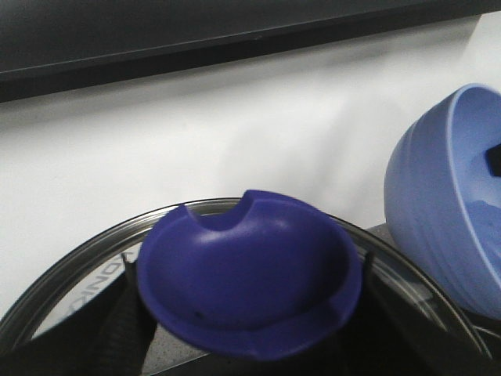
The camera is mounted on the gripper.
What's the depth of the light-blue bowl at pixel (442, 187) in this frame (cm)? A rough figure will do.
23
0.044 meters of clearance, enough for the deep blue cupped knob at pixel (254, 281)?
no
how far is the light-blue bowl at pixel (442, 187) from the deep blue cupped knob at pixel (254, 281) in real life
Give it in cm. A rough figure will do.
16
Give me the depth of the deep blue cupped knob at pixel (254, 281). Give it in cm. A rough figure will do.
11
